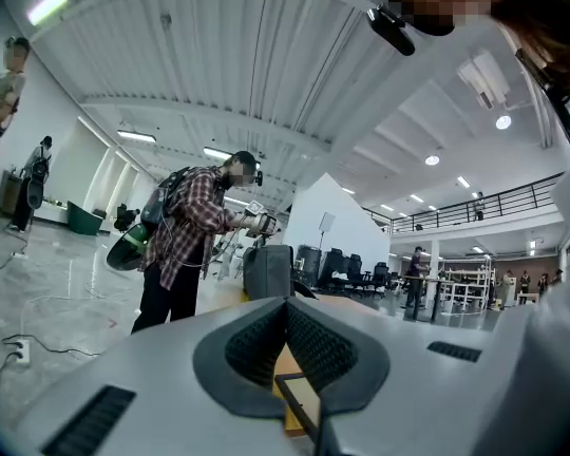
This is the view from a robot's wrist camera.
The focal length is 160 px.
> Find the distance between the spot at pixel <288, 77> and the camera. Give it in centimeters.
143.3 centimeters
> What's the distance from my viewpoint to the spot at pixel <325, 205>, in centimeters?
391.9 centimeters
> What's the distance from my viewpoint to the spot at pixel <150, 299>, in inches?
23.5 inches
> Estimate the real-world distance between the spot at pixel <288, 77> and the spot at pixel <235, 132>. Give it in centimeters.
143.7 centimeters
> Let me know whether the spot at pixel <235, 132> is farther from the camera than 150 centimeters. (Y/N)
Y
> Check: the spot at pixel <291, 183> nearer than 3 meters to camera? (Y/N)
N
